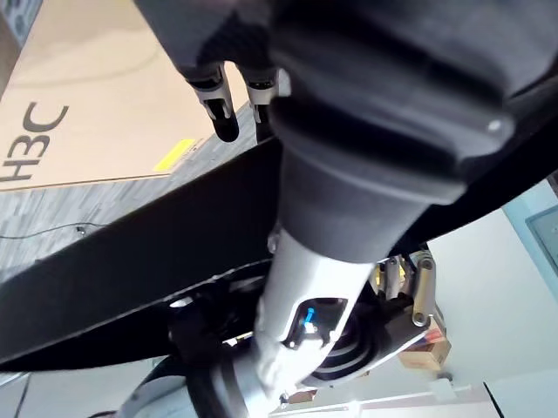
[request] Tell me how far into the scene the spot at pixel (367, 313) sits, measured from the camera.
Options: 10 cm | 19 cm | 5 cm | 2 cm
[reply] 19 cm
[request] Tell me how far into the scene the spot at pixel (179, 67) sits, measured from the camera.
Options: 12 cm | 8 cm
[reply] 8 cm
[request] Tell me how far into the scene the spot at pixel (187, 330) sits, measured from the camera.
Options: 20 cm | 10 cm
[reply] 20 cm
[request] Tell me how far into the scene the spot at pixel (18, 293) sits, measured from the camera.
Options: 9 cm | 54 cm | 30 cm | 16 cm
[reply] 16 cm
